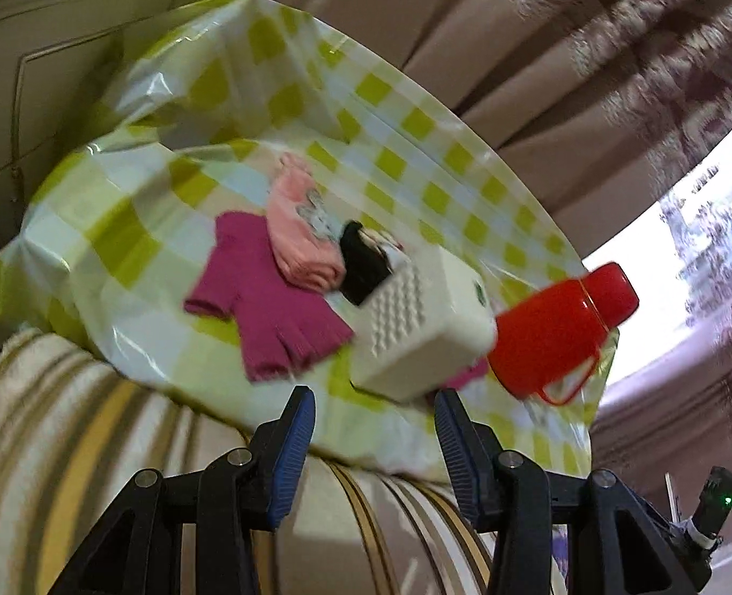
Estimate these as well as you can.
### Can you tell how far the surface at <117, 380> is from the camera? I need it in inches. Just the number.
6.1

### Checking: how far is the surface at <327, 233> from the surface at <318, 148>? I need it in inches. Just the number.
8.8

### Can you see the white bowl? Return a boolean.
false

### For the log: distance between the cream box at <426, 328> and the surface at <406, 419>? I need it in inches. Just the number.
4.5

